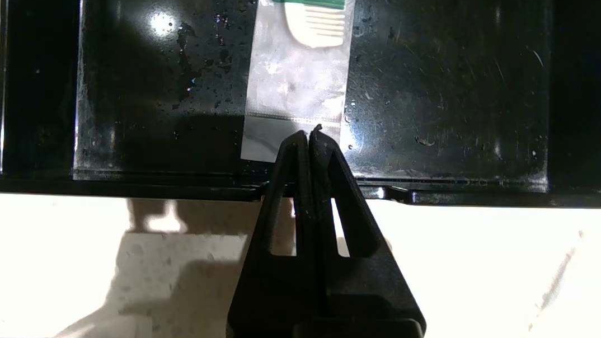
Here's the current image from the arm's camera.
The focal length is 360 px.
1. Who's closer to the camera, the spot at (44, 56) or the spot at (465, 243)?
The spot at (44, 56)
2. Estimate the distance from the camera to the spot at (433, 10).
14.9 centimeters
3. depth of the spot at (19, 94)
11.1 centimeters
4. Where along the depth axis is the spot at (167, 89), counting from the camera?
13.9 centimeters
5. what is distance between the spot at (433, 10) and the spot at (167, 89)
11.1 centimeters
6. Distance of the spot at (461, 155) from the lens?
15.0 centimeters
7. Depth estimate for the spot at (572, 218), please.
15.9 centimeters
